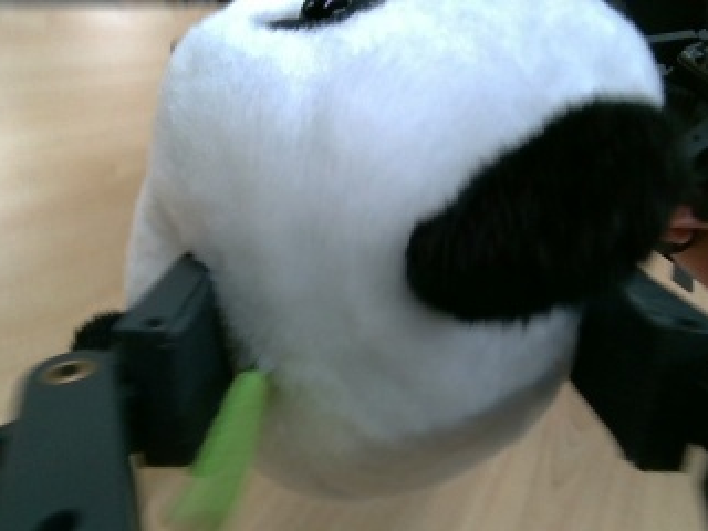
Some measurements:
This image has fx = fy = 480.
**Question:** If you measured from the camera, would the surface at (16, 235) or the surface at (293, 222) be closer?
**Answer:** the surface at (293, 222)

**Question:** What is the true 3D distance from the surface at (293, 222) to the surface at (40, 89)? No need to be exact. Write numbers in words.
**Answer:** thirty centimetres

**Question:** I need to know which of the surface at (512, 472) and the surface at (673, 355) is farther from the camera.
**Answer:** the surface at (512, 472)

